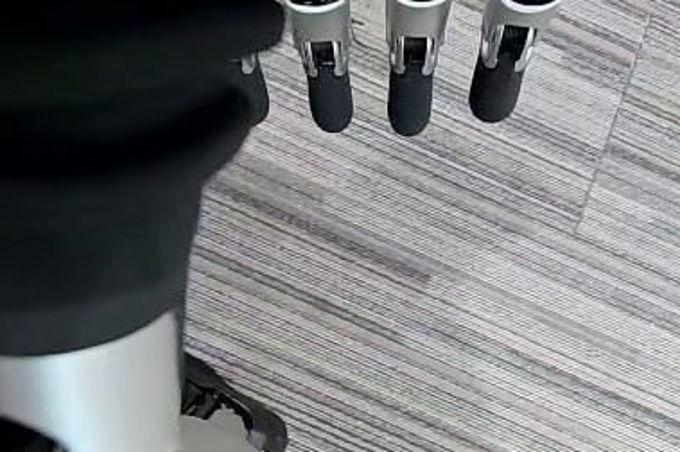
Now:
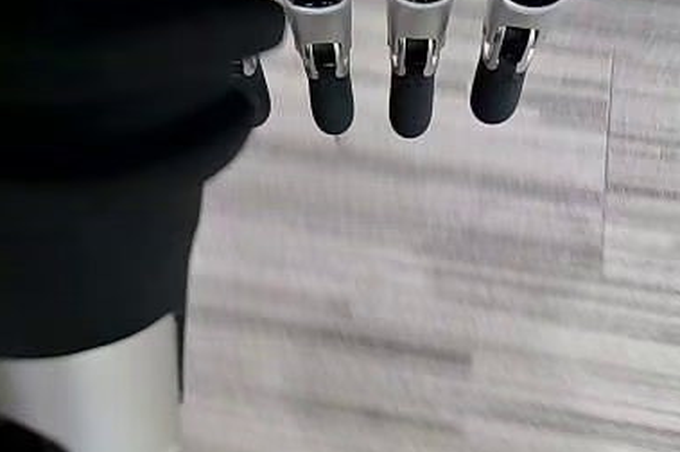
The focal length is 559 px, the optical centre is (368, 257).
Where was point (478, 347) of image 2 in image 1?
[438, 269]
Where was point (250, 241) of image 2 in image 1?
hidden
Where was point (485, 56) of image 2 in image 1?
on the gripper
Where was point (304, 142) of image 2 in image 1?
hidden
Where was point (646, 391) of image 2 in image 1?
[582, 346]
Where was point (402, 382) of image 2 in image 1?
[357, 282]
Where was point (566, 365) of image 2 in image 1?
[515, 304]
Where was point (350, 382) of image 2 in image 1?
[308, 270]
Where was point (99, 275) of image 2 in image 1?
on the gripper
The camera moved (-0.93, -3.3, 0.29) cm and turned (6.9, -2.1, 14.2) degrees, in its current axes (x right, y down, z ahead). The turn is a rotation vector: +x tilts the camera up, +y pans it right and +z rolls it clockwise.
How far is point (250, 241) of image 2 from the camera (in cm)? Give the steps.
Same point in image 1: hidden, so can't triangulate
Depth by eye ≈ 60.7 cm
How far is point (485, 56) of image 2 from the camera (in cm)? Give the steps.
Same point in image 1: it moves with the camera, so can't triangulate
Depth by eye ≈ 15.8 cm
